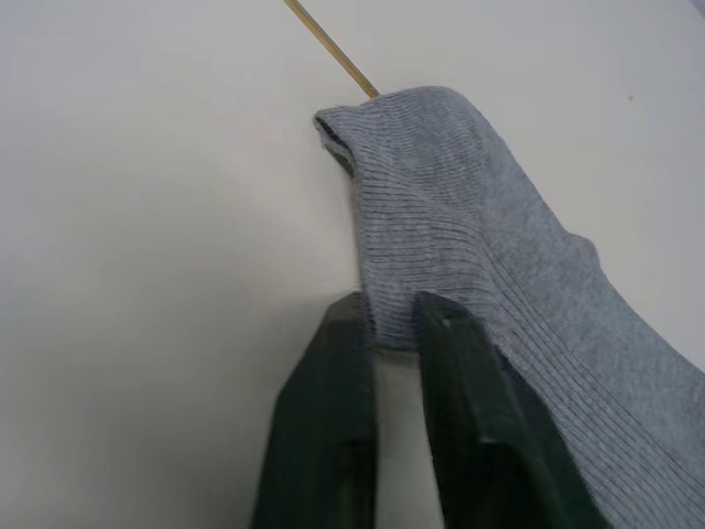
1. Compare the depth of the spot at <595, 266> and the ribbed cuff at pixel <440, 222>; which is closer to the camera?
The ribbed cuff at pixel <440, 222>.
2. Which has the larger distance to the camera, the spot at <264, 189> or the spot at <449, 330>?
The spot at <264, 189>.
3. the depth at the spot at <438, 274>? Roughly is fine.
Roughly 10 centimeters.
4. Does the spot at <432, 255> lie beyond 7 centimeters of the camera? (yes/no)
Yes.
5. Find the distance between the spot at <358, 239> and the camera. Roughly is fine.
Roughly 10 centimeters.
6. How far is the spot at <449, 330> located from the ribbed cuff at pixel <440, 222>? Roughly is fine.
Roughly 4 centimeters.
